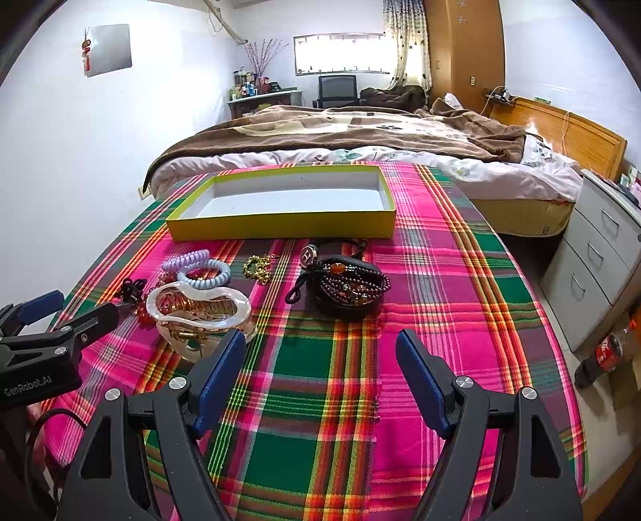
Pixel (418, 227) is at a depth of 27 centimetres.
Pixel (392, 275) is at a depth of 22 centimetres.
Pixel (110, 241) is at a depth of 109 centimetres.
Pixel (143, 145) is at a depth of 121 centimetres.
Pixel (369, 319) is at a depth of 18 centimetres.
